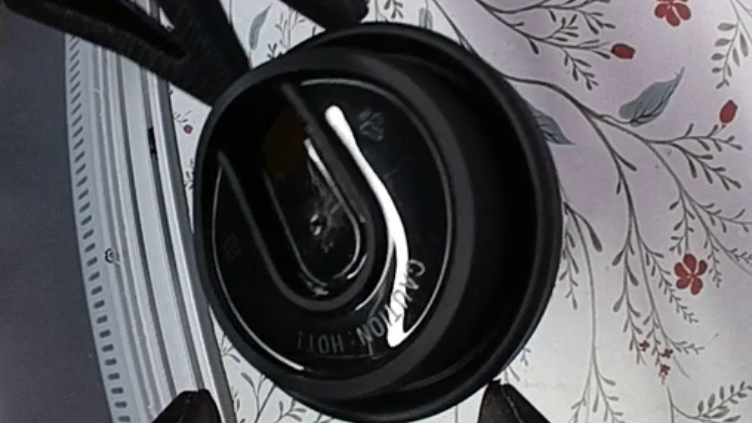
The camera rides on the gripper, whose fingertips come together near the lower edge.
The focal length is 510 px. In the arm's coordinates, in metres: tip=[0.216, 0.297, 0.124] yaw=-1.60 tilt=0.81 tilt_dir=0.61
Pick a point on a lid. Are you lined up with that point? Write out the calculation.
Lid: at (366, 234)
Spot straight below the gripper: (350, 411)
Offset right in the picture: about 0.008 m
Offset up in the picture: about 0.037 m
Picture right, in the arm's axes = (cos(yaw), sin(yaw)) = (cos(-1.60), sin(-1.60)) = (-0.029, -1.000)
Picture up, in the arm's axes = (-sin(yaw), cos(yaw)) = (1.000, -0.029)
Move = offset right * picture right + offset up * picture up = 0.008 * (-0.029, -1.000) + 0.037 * (1.000, -0.029) = (0.037, -0.009) m
New position = tip + move = (0.216, 0.297) + (0.037, -0.009) = (0.253, 0.288) m
Length of the move = sqrt(0.037^2 + (-0.009)^2) = 0.038 m
Lined up (within 0.02 m)? 0.038 >= 0.02, so no
